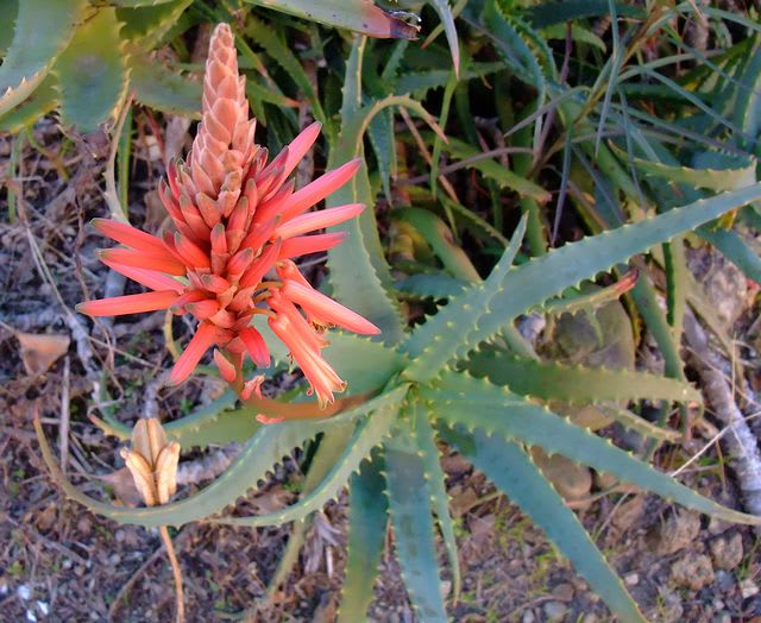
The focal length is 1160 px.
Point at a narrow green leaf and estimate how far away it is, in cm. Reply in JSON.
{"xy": [574, 379], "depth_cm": 64.9}
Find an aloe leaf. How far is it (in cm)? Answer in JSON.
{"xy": [362, 231], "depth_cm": 68.1}
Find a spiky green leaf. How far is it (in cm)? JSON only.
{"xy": [93, 73], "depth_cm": 62.3}
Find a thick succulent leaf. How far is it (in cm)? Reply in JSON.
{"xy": [231, 479], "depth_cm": 59.5}
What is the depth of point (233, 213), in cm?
44.2
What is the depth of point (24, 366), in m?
0.784
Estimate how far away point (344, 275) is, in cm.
64.3
